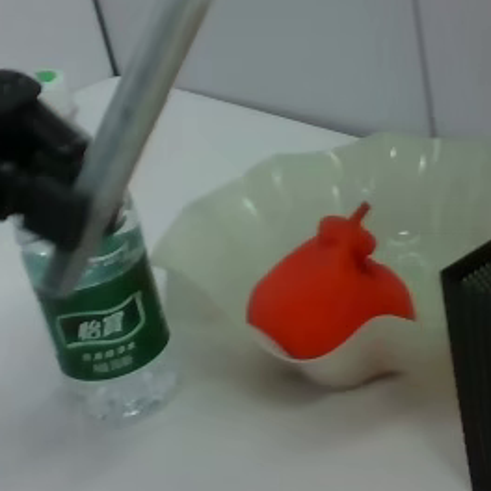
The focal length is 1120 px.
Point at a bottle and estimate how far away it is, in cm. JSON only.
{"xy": [106, 328], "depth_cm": 54.5}
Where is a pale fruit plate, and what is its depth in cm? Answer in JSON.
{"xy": [441, 196], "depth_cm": 65.1}
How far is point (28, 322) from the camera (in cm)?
68.5
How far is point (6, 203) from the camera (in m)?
0.401
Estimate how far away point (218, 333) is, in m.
0.591
